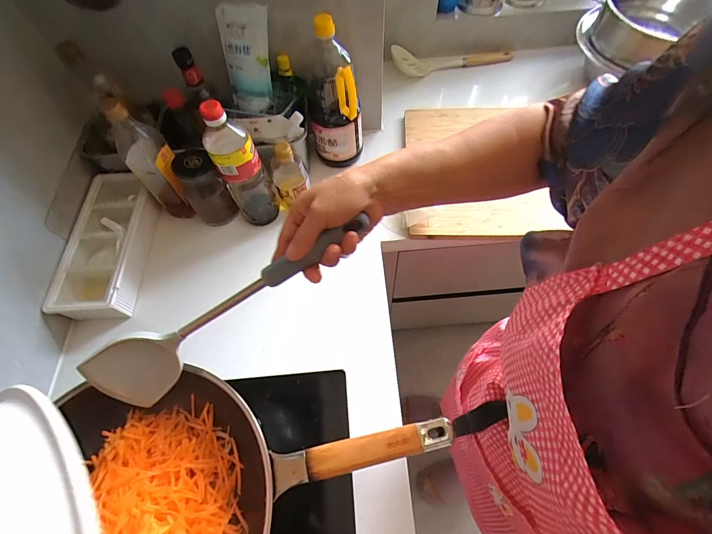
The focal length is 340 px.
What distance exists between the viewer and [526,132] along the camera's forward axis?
13.12 inches

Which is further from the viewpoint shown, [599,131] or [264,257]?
[264,257]

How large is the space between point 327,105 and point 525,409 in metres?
0.658

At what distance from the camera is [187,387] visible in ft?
1.548

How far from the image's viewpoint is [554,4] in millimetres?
864

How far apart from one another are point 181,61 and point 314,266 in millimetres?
578

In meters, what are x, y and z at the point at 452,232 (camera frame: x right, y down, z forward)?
(0.194, -0.069, 0.683)

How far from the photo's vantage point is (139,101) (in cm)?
73.7

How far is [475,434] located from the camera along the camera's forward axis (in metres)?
0.452

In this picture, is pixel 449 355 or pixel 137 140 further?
pixel 449 355

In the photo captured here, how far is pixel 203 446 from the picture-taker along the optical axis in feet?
1.527

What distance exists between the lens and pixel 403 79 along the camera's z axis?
0.950 meters

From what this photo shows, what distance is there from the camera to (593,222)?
257 millimetres

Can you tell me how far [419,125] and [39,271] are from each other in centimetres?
83.0

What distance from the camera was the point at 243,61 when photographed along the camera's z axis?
0.656 meters

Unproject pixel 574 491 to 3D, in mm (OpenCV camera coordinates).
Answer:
(135, 139, 211)

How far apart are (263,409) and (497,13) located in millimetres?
1112

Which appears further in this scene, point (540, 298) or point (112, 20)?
point (112, 20)

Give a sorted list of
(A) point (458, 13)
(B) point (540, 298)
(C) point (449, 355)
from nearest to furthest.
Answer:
(B) point (540, 298) < (A) point (458, 13) < (C) point (449, 355)

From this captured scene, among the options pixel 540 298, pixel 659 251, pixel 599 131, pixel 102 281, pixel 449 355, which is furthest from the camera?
pixel 449 355

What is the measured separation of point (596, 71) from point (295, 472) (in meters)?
1.066

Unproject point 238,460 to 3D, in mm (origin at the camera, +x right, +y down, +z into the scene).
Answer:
(-156, 258, 456)

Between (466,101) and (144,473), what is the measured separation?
115.3cm
